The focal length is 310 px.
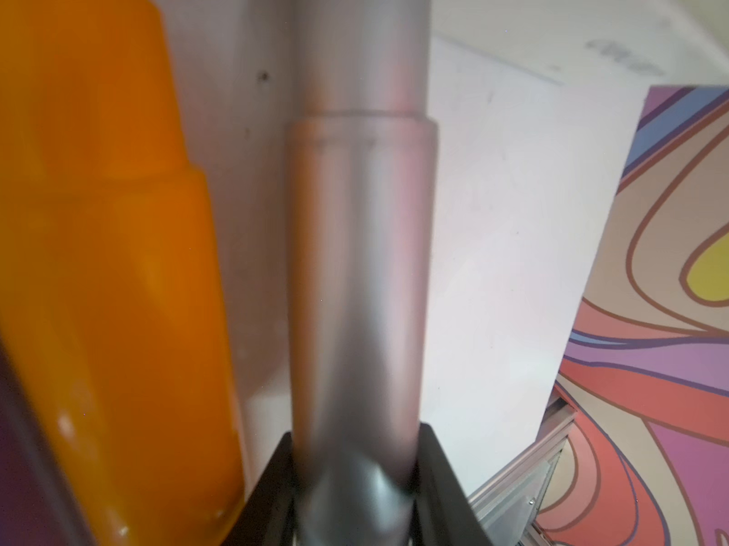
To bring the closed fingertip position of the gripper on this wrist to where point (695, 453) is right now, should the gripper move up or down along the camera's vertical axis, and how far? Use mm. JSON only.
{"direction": "down", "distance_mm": 77}

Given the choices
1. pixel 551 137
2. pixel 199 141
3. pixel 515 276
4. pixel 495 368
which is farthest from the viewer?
pixel 495 368

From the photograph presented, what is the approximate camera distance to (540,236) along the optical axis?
144 mm

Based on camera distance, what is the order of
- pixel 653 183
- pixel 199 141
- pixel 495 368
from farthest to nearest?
pixel 653 183 → pixel 495 368 → pixel 199 141

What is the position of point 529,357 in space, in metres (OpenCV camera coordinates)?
(0.104, 0.050, 0.199)

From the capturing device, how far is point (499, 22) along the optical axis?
7.1 centimetres

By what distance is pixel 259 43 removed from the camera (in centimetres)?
6.0

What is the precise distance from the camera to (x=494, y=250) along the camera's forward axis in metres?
0.131

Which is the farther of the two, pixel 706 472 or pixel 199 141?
pixel 706 472

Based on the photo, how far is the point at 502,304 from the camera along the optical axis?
153mm

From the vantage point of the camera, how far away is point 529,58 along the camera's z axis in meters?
0.087

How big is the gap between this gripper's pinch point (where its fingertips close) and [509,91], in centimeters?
11.4

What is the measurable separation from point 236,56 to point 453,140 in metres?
0.063

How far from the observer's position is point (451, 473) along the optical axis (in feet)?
0.253

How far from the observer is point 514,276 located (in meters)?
0.147

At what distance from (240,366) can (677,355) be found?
0.297m

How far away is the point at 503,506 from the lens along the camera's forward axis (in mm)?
331

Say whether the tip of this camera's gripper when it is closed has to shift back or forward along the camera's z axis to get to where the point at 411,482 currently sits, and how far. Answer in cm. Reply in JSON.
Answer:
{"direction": "back", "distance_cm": 1.8}

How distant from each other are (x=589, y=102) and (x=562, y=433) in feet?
1.103

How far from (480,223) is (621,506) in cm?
38.2

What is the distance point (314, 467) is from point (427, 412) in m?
0.106

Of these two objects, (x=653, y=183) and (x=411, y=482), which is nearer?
(x=411, y=482)

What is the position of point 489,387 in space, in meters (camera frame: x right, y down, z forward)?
(0.075, 0.065, 0.188)

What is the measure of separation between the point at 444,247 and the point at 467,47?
0.057m

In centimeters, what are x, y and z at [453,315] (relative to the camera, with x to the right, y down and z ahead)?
(3.8, 1.7, 13.6)

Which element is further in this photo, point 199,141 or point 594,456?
point 594,456

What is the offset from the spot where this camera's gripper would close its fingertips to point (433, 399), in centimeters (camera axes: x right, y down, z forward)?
(3.9, 1.0, 6.4)
